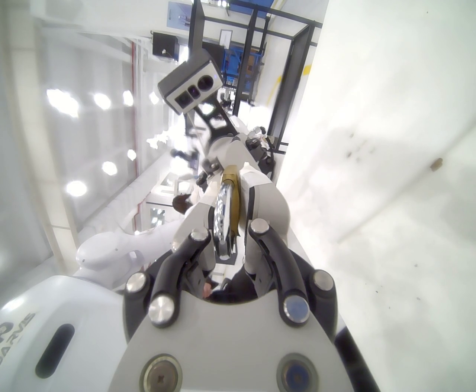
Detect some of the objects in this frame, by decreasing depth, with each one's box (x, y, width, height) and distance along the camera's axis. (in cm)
- black monitor: [152, 32, 27, 29], 418.5 cm
- black metal frame: [189, 0, 133, 154], 120.2 cm

